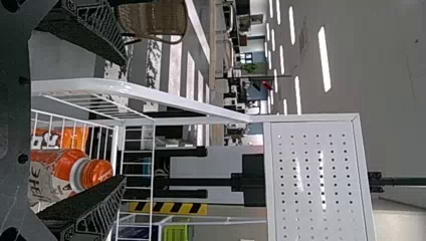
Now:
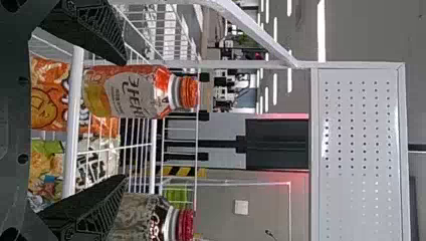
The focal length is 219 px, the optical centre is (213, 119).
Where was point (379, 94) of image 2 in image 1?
[334, 145]
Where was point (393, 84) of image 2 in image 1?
[349, 136]
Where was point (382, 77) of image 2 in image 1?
[337, 130]
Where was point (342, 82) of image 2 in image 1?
[295, 134]
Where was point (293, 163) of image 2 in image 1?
hidden
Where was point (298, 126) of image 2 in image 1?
hidden
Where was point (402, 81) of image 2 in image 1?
[358, 132]
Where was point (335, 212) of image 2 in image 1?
out of view
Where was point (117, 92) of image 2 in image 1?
hidden
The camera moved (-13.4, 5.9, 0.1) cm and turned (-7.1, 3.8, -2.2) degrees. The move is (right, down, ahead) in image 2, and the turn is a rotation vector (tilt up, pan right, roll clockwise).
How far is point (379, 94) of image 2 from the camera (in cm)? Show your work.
In image 1: (334, 145)
Lens distortion: small
Corrected for the turn = (334, 145) rotated by (7.1, -3.8, 2.2) degrees = (314, 121)
Disparity in x = 314 − 379 = -65 px
Pixels from centre = 314 − 213 = 101 px
Depth = (focal length × move right − pixels from centre × move ahead) / disparity = (219 × (-13.4) − 101 × 0.1) / (-65) = (-2934.6 − 10.1) / (-65) = -2944.7 / (-65) = 45.3 cm
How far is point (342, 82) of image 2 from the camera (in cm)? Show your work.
In image 1: (295, 134)
Lens distortion: small
Corrected for the turn = (295, 134) rotated by (7.1, -3.8, 2.2) degrees = (279, 110)
Disparity in x = 279 − 342 = -63 px
Pixels from centre = 279 − 213 = 66 px
Depth = (focal length × move right − pixels from centre × move ahead) / disparity = (219 × (-13.4) − 66 × 0.1) / (-63) = (-2934.6 − 6.6) / (-63) = -2941.2 / (-63) = 46.7 cm
